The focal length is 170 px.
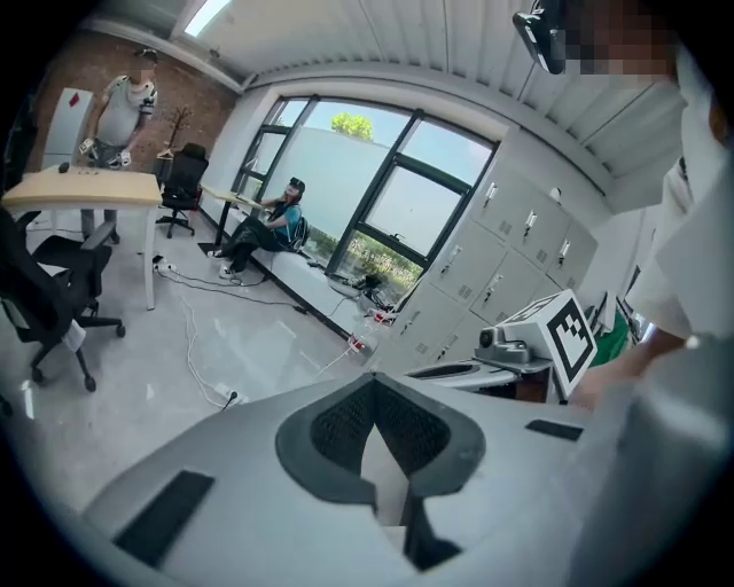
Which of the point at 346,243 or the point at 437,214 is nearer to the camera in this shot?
the point at 437,214

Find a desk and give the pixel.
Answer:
[79, 190]

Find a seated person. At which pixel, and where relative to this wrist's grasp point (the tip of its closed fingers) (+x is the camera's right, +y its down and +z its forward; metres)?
(270, 225), offset (-1.072, -0.739, 1.519)

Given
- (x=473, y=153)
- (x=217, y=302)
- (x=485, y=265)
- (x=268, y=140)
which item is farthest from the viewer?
(x=268, y=140)

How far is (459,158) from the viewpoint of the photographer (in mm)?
1428

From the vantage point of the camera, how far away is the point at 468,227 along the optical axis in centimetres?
88.6

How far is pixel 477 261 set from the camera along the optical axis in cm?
89.8

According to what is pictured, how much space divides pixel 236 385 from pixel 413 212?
2.00 meters

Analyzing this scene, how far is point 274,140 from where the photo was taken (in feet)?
6.79

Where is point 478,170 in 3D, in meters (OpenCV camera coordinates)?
(1.104, -1.220, 1.387)

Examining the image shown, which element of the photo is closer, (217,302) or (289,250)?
(217,302)

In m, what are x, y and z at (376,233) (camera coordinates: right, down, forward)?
(0.068, -0.600, 1.785)

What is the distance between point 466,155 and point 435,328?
1787 mm

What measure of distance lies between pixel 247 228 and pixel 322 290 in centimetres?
97.1

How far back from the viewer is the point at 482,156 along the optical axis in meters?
1.35

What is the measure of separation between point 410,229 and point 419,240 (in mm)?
142

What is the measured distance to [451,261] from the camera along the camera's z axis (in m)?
0.95

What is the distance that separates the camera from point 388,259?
1812mm

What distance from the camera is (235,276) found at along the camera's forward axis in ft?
5.15
